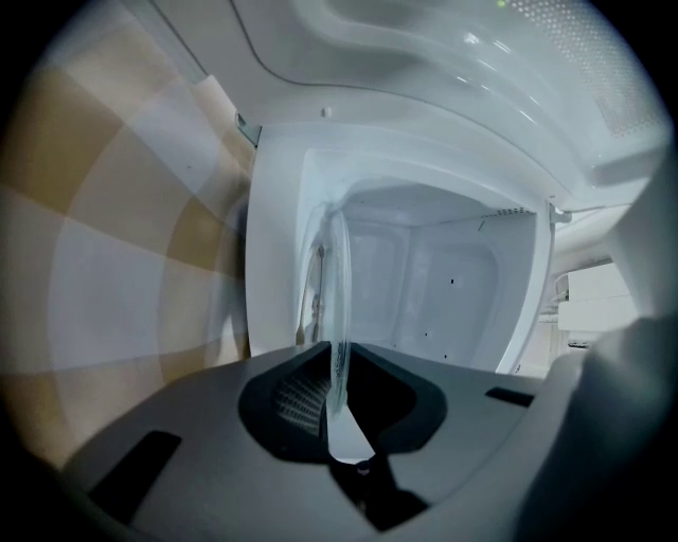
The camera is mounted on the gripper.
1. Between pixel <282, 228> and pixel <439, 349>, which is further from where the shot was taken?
Pixel <439, 349>.
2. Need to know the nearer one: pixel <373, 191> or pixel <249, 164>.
Pixel <249, 164>.
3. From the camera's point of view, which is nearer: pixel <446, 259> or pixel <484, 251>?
Pixel <484, 251>.
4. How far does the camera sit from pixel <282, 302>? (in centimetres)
8.3 centimetres.
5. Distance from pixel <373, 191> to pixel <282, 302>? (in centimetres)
16.9 centimetres.
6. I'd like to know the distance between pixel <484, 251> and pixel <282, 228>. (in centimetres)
19.6 centimetres.
